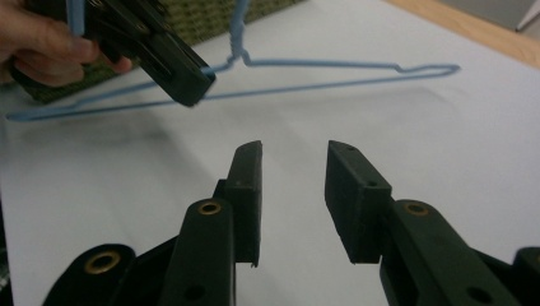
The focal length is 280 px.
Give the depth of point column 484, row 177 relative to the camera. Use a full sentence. The distance from the camera to point column 484, row 177 comes out to 0.223 m.
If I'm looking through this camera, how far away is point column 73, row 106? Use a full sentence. The camera sees point column 73, row 106 at a depth of 0.291 m.
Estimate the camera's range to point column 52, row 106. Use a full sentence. Point column 52, row 106 appears at a camera distance of 0.292 m.
